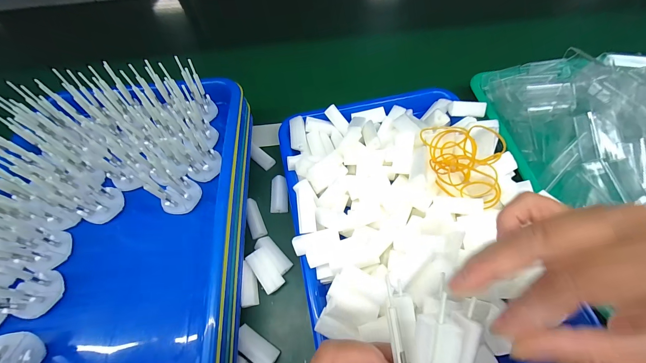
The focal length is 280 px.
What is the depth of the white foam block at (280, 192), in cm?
34.1
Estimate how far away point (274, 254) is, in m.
0.297
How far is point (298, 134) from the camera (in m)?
0.352
